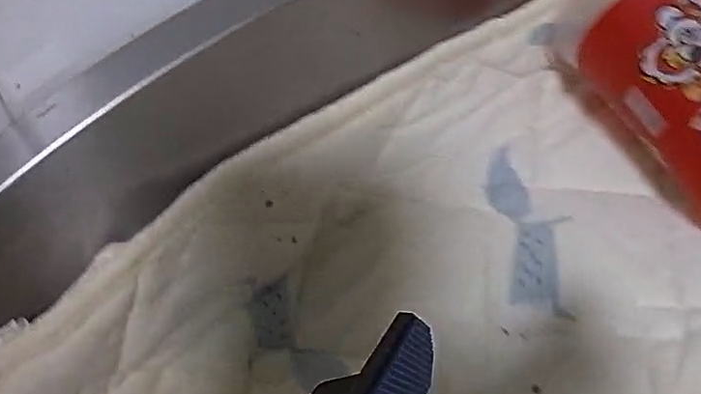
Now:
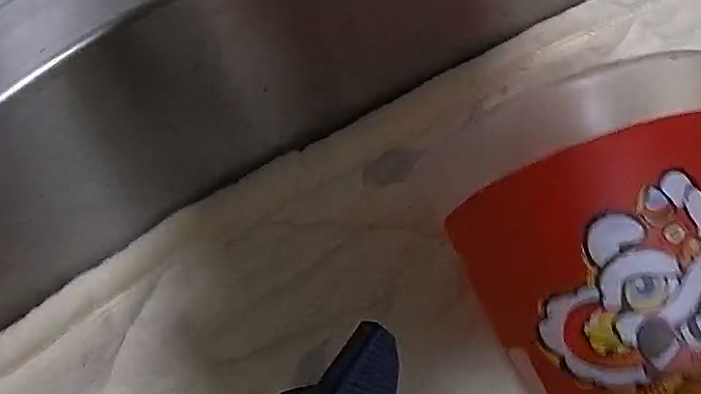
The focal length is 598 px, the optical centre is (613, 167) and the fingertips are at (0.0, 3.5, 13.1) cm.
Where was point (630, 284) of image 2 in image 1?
[681, 33]
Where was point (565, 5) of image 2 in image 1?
out of view
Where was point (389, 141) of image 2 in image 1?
[530, 21]
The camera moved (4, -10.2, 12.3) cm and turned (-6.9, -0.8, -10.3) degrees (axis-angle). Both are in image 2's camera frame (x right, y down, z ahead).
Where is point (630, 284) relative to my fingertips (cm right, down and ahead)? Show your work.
In image 1: (681, 33)
Lens distortion: small
With the camera's turn undone = (681, 33) rotated by (6.9, 0.8, 10.3) degrees = (722, -29)
Disparity in y = -29 - 284 = -313 px
Pixels from centre = -29 - 167 = -196 px
Depth = (focal length * move down - pixels from centre * move ahead) / disparity = (598 * (-10.2) - (-196) * 12.3) / (-313) = (-6099.6 - (-2410.8)) / (-313) = -3688.8 / (-313) = 11.8 cm
Right of the camera = (x - centre x) * depth / focal length = (630 - 613) * 11.8 / 598 = 0.3 cm
Down from the camera = (y - centre y) * depth / focal length = (284 - 167) * 11.8 / 598 = 2.3 cm
Offset = (right, down, depth) - fingertips = (0.3, 2.3, 11.8) - (0.0, 3.5, 13.1) = (0.3, -1.2, -1.3) cm
Would the fingertips close on that exact spot? maybe
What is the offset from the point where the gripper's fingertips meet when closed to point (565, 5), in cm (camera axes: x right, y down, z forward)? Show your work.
In image 1: out of view, so can't triangulate
Depth by eye ≈ 16.8 cm
Right of the camera ≈ -1.4 cm
Down from the camera ≈ -4.7 cm
Offset = (right, down, depth) - fingertips = (-1.4, -4.7, 16.8) - (0.0, 3.5, 13.1) = (-1.4, -8.2, 3.7) cm
Would the fingertips close on that exact spot? no
